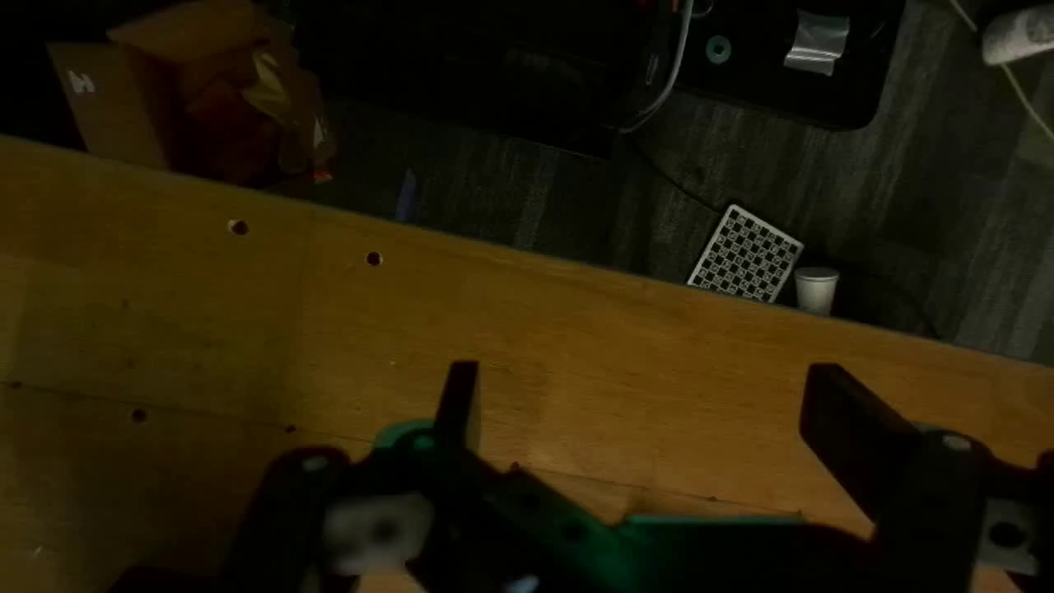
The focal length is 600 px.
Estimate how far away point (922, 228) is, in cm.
145.7
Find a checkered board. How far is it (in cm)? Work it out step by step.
Position in the image: (752, 252)
Opposite edges: (709, 243), (783, 284)
Apparent size = sqrt((783 - 709)^2 + (284 - 243)^2) = 85 px
Real size: about 20.6 cm
Depth = focal length * real size / apparent size = 600 * 20.6 / 85 = 145.4 cm
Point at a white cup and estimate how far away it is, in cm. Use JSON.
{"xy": [813, 278], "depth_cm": 134.5}
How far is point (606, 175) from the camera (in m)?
1.36
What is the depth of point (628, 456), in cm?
41.5
